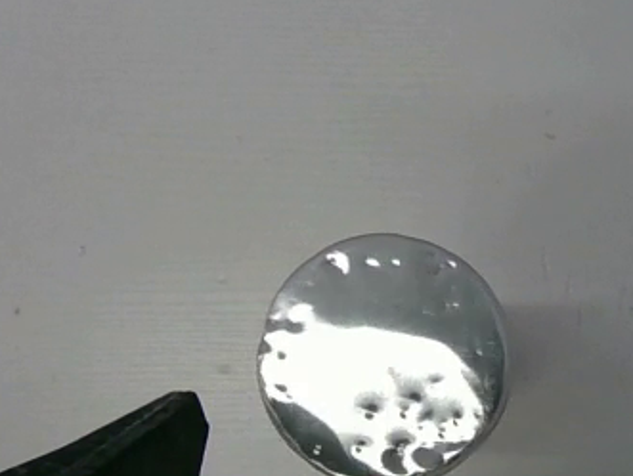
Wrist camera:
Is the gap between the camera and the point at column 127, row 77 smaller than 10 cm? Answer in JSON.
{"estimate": false}
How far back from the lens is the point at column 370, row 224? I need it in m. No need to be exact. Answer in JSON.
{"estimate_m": 0.32}
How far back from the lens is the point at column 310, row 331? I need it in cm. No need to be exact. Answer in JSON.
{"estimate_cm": 17}
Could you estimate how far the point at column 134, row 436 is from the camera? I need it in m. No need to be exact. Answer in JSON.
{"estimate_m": 0.12}
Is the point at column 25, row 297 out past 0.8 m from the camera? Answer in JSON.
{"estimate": false}
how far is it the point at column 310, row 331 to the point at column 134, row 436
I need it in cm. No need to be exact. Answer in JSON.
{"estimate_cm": 6}
